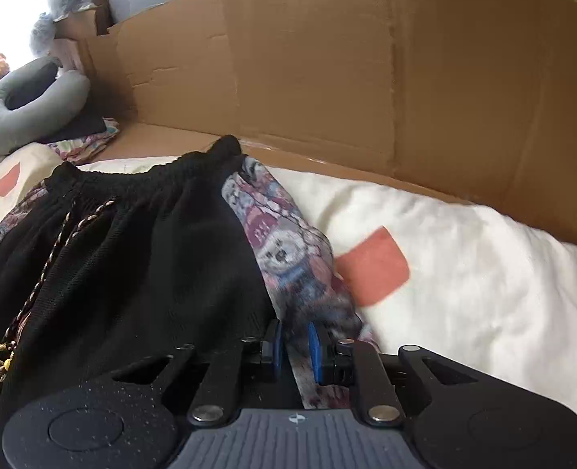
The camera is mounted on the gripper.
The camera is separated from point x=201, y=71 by 0.34 m.
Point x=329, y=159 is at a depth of 0.31 m.
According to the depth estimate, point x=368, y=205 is 0.23 m from the camera.
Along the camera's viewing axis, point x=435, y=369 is 0.07 m out.
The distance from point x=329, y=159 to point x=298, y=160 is 0.03 m.
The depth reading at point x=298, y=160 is 0.32 m.
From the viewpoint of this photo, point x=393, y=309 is 0.17 m away.
